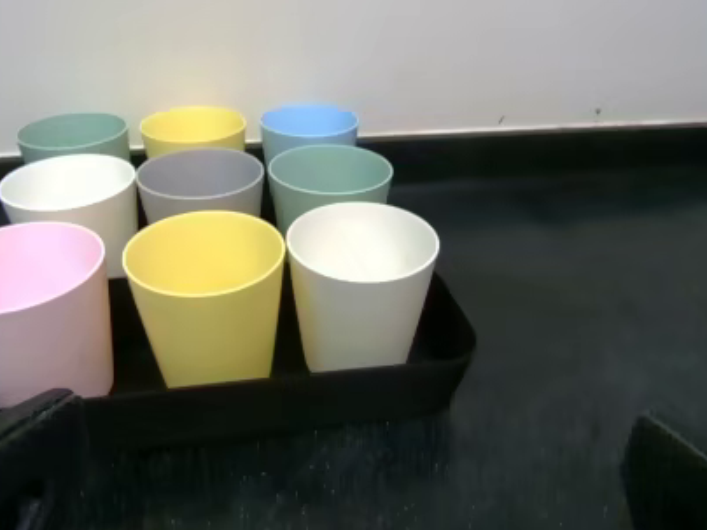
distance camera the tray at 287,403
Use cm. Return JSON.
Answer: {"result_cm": 27.1}
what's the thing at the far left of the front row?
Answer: It's a pink cup, partly cut off by the left edge of the picture.
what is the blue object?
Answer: a blue cup
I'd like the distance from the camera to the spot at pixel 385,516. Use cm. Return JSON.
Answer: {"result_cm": 24.8}
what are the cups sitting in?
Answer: a black tray
